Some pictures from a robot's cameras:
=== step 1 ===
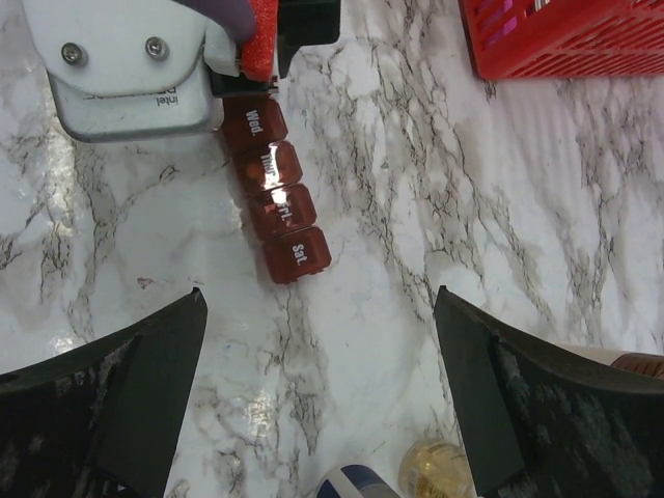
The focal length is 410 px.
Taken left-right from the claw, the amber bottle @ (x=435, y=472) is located 7.1 cm right.
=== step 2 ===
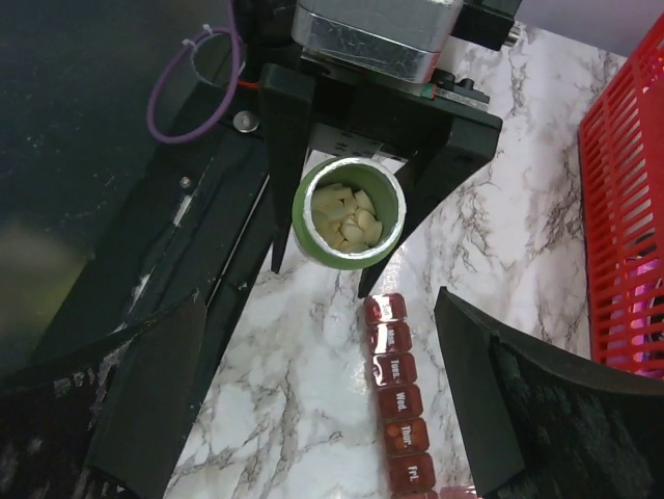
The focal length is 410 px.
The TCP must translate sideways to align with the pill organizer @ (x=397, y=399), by 6.2 cm right.
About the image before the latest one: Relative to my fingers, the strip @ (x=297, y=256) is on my left.
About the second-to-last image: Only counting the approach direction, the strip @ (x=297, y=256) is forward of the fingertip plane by 7.9 cm.
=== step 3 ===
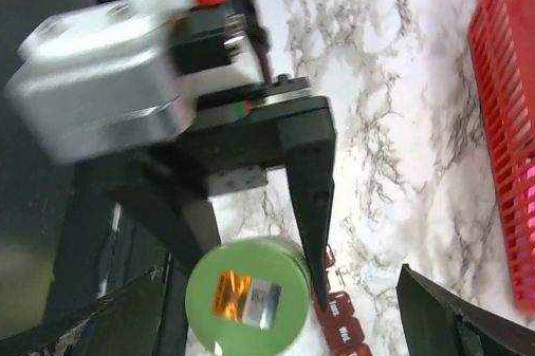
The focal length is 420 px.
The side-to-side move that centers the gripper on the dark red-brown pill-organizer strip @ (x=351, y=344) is 6.5 cm right.
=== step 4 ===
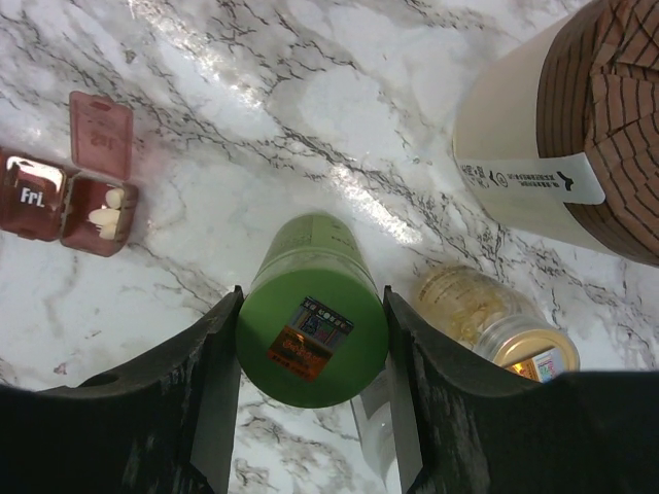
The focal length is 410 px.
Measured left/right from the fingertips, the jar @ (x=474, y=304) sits 7.4 cm right.
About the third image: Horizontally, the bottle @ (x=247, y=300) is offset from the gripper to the left.
